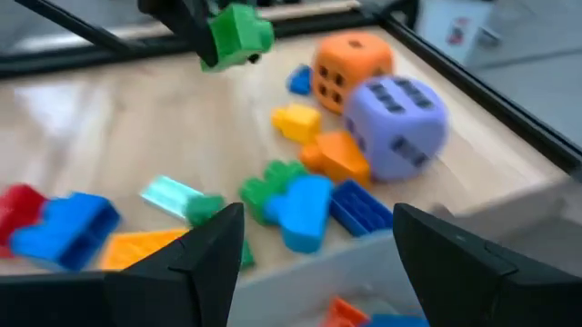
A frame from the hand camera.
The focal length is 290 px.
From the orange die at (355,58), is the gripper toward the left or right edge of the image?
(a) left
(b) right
a

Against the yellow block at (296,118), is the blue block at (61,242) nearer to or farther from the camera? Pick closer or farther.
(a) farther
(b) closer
b

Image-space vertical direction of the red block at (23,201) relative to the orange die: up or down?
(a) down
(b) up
a

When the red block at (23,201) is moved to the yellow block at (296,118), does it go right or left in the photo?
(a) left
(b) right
b

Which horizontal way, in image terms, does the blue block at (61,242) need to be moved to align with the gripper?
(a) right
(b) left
a

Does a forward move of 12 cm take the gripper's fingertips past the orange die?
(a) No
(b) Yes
a

